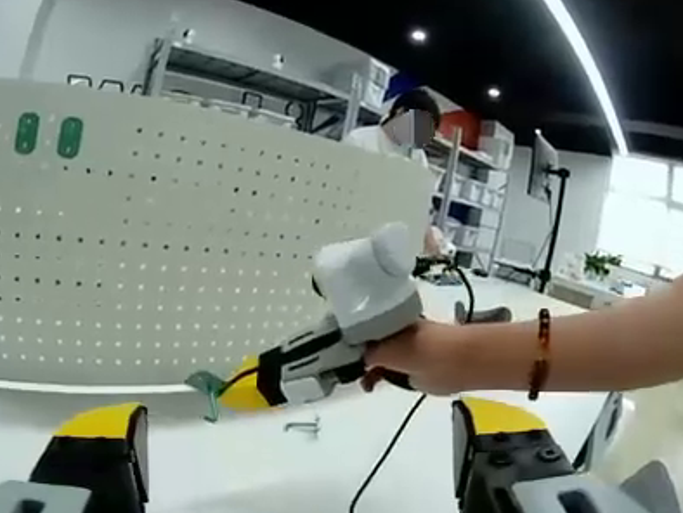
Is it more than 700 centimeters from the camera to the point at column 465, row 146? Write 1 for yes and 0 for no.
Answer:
0
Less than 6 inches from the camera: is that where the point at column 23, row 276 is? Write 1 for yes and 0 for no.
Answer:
0
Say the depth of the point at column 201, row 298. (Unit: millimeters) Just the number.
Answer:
441
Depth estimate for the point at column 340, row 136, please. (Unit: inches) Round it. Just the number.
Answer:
127
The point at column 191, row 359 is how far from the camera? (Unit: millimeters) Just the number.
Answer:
453
